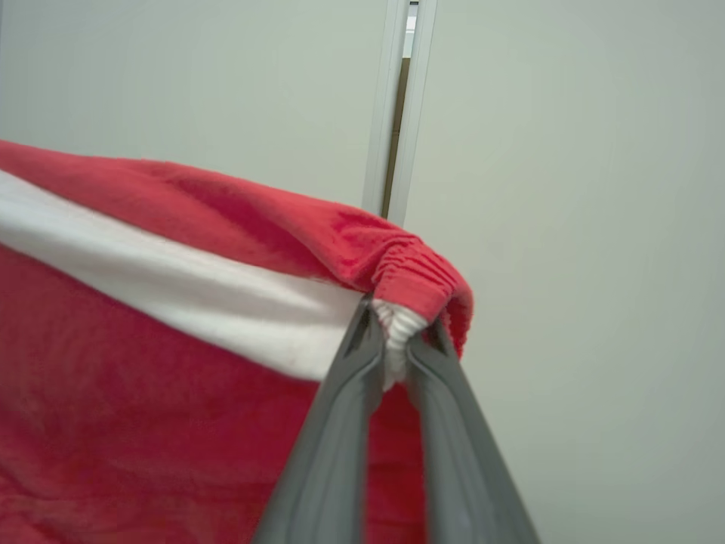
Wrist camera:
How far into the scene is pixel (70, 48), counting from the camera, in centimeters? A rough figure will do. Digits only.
82
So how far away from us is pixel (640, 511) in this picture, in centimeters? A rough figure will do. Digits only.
59
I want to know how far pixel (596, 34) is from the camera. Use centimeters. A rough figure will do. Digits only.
57
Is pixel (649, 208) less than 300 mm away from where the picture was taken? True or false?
False
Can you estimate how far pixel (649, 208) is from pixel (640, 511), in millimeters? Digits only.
502
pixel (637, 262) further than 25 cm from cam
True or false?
True
